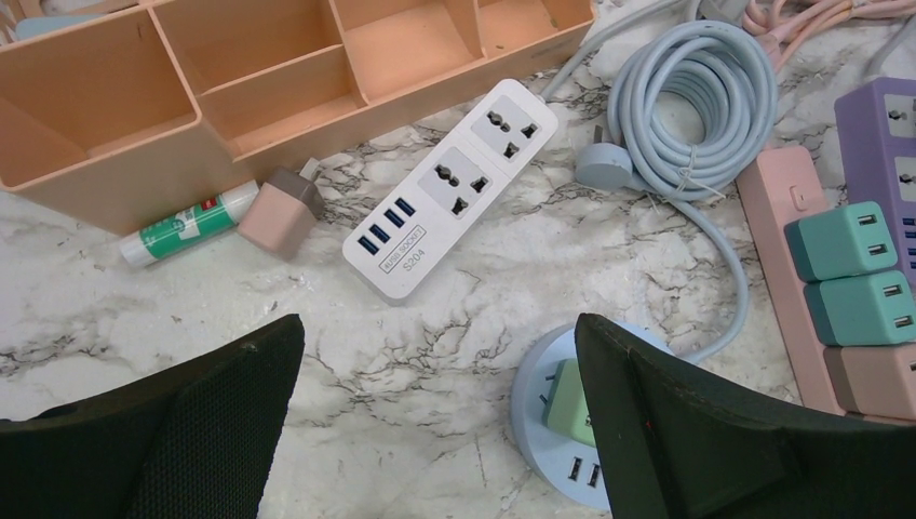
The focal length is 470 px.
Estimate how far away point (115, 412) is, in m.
0.071
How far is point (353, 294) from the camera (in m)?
0.291
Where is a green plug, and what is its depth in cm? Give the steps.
Location: (840, 245)
Opposite edges: (832, 210), (849, 276)
Span in pixels = √((849 - 832)² + (276 - 210)²) = 68 px
True span ≈ 4.0 cm
Distance = focal length × true span / span in pixels = 470 × 4.0 / 68 = 27.6 cm
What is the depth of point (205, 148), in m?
0.229
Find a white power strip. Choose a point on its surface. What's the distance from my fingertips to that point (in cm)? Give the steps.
Where the fingertips would meet: pixel (439, 323), depth ≈ 14.9 cm
White power strip: pixel (402, 240), depth ≈ 27.1 cm
Ahead = object depth - fingertip depth = 27.1 - 14.9 = 12.2 cm
Right of the fingertips ≈ -2.7 cm
Down from the fingertips ≈ -3.3 cm
Distance = √(ahead² + right² + down²) = √(12.2² + (-2.7)² + (-3.3)²) = 12.9 cm
